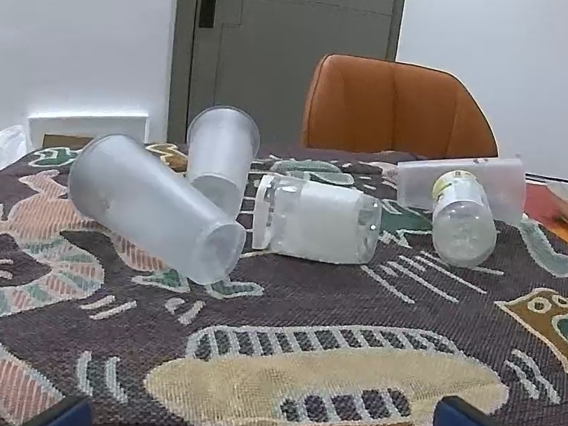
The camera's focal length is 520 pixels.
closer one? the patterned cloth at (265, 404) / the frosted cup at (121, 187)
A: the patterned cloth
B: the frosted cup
A
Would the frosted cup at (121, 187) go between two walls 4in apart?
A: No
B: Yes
B
